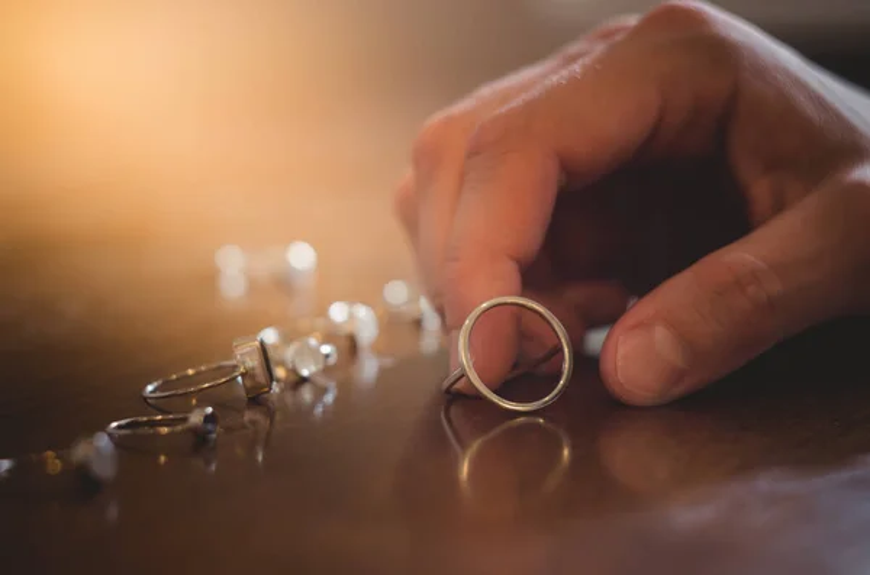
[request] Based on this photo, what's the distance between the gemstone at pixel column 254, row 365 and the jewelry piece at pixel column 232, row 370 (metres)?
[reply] 0.016 m.
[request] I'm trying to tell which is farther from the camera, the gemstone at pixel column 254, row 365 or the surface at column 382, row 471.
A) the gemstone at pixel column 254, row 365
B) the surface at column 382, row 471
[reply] A
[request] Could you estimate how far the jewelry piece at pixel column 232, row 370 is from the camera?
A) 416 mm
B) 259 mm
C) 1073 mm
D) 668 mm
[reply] B
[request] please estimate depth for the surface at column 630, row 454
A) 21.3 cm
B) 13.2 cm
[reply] A
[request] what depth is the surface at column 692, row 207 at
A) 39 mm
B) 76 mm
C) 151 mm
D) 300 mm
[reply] D
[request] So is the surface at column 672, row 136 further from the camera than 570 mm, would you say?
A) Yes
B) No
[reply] B
